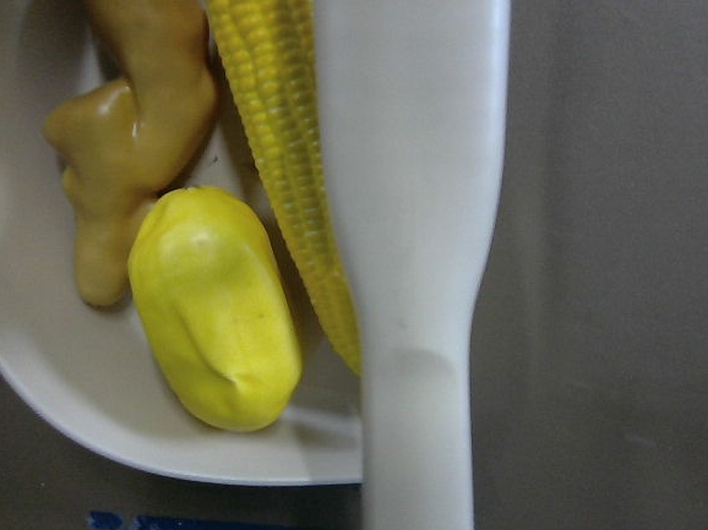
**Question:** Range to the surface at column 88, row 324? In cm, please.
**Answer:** 23.8 centimeters

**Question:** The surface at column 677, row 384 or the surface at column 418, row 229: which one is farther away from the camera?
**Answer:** the surface at column 677, row 384

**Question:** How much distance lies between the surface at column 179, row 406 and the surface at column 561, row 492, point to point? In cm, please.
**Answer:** 16.5 centimeters

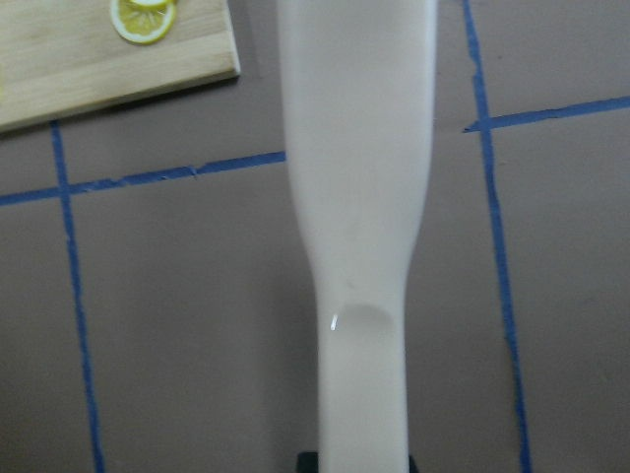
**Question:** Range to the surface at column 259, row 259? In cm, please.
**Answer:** 42.4 centimeters

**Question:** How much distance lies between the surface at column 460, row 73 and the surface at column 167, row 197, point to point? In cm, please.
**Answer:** 29.2 centimeters

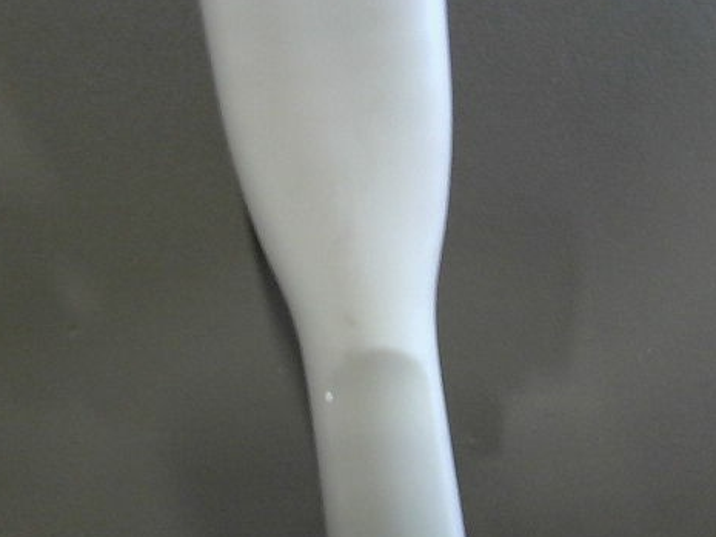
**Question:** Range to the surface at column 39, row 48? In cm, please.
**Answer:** 16.1 centimeters

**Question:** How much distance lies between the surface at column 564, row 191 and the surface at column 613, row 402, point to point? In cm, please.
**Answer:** 6.2 centimeters

